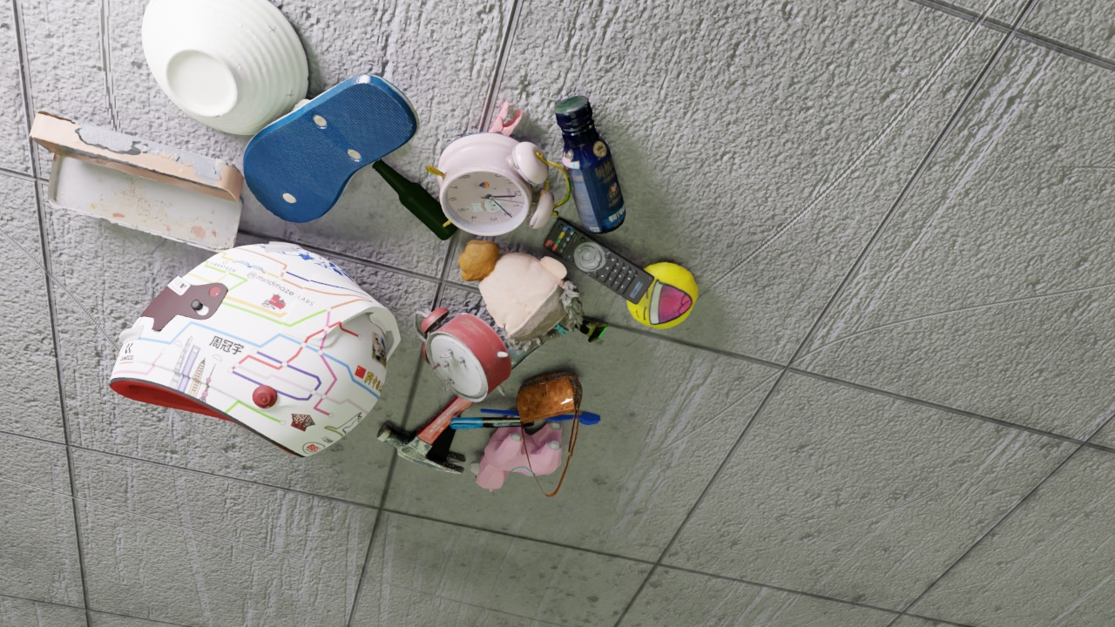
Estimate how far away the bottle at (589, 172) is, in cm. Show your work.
Opposite edges: (566, 98), (611, 231)
Real size ≈ 16.0 cm
Size in pixels = √((611 − 566)² + (231 − 98)²) = 140 px
Focal length ≈ 800 px
Distance from the camera = focal length × real size ÷ size in pixels = 800 × 16.0 ÷ 140 = 91.4 cm
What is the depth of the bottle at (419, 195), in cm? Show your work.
Opposite edges: (375, 161), (453, 233)
Real size ≈ 12.7 cm
Size in pixels = √((453 − 375)² + (233 − 161)²) = 106 px
Distance from the camera = focal length × real size ÷ size in pixels = 800 × 12.7 ÷ 106 = 95.8 cm
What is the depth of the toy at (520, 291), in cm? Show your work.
Opposite edges: (461, 273), (567, 273)
Real size ≈ 13.3 cm
Size in pixels = 567 − 461 = 106 px
Distance from the camera = focal length × real size ÷ size in pixels = 800 × 13.3 ÷ 106 = 100.4 cm
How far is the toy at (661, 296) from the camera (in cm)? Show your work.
Opposite edges: (679, 265), (649, 327)
Real size ≈ 8.9 cm
Size in pixels = √((679 − 649)² + (327 − 265)²) = 69 px
Distance from the camera = focal length × real size ÷ size in pixels = 800 × 8.9 ÷ 69 = 103.2 cm
